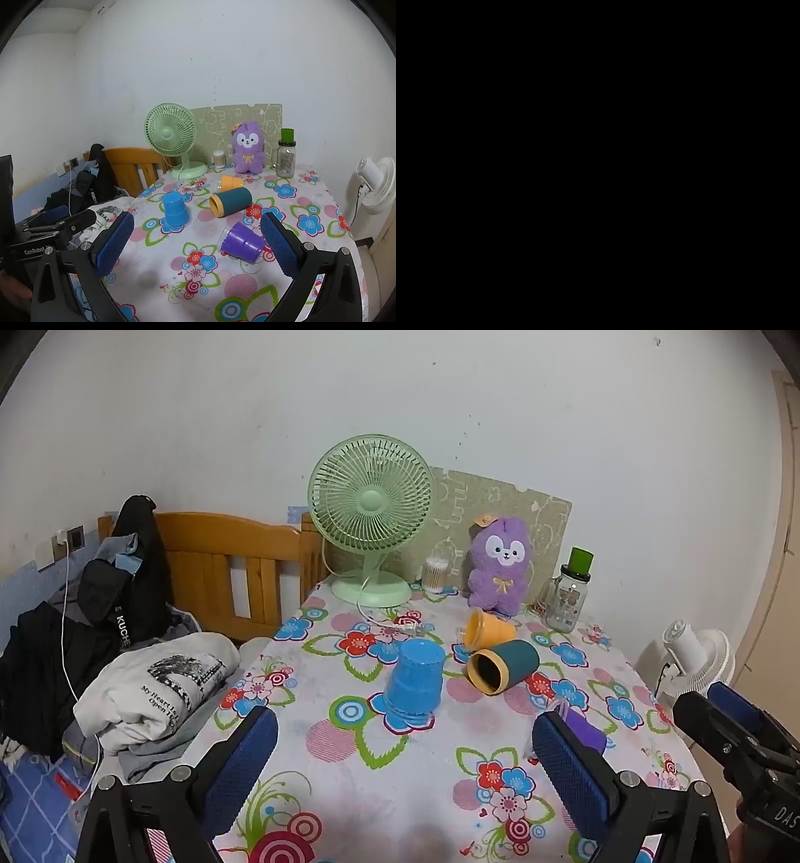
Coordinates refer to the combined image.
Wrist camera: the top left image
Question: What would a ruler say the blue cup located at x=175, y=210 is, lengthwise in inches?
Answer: Approximately 3.6 in.

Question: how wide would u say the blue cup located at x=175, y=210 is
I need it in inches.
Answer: Approximately 2.3 in.

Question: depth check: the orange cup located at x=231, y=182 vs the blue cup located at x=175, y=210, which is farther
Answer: The orange cup.

